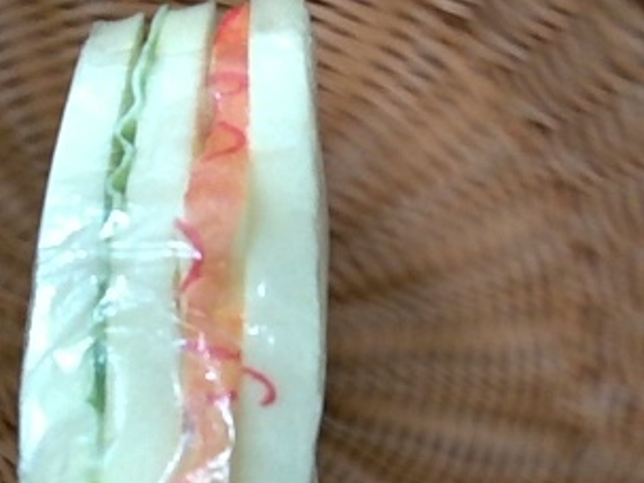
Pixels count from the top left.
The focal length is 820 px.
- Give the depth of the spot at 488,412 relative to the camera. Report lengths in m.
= 0.228
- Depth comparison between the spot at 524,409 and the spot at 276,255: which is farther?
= spot at 524,409
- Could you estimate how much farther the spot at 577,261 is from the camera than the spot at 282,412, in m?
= 0.089
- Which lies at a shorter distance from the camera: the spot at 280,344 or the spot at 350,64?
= spot at 280,344
